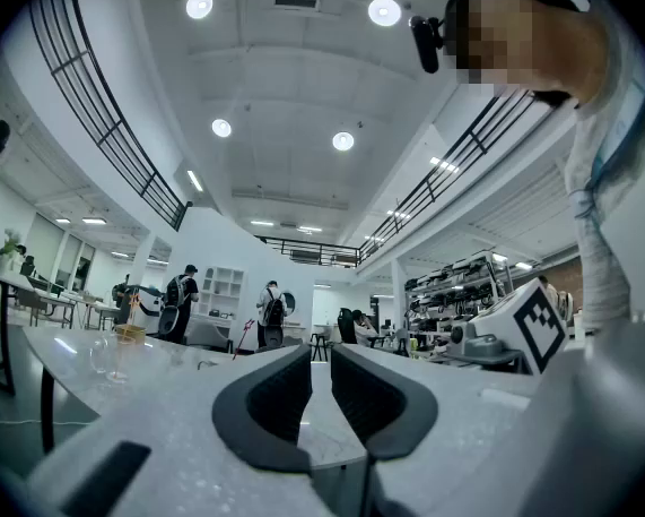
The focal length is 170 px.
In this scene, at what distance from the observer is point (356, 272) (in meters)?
6.04

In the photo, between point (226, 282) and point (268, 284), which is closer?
point (268, 284)

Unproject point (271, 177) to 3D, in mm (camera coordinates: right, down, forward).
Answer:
(-1915, -3089, 5985)

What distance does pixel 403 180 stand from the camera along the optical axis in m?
5.08

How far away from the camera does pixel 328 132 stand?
170.91 inches

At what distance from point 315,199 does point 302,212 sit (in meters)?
1.09

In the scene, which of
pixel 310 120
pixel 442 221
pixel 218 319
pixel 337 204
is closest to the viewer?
pixel 442 221

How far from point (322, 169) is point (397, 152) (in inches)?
101.63

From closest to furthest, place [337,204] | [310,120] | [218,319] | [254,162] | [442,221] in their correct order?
[442,221], [218,319], [310,120], [254,162], [337,204]

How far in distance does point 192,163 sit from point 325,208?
5437 mm

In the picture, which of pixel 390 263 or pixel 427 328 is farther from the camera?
pixel 390 263

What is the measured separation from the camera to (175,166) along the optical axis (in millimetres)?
3515

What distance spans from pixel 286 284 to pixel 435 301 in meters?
3.15

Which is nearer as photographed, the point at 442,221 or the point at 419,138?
the point at 442,221

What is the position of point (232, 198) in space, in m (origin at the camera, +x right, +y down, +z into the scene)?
(-4.069, -2.724, 6.977)

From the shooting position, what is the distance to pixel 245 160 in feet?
17.08

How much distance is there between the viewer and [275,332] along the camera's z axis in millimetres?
2627

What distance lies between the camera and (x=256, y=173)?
580.2 cm

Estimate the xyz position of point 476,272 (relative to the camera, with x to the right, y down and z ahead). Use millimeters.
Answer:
(2063, 172, 1838)

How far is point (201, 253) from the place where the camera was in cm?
378.6

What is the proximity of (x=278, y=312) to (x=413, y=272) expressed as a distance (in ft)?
12.23

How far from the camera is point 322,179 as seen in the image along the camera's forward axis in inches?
237.15

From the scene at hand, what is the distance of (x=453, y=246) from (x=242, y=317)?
199.51 inches
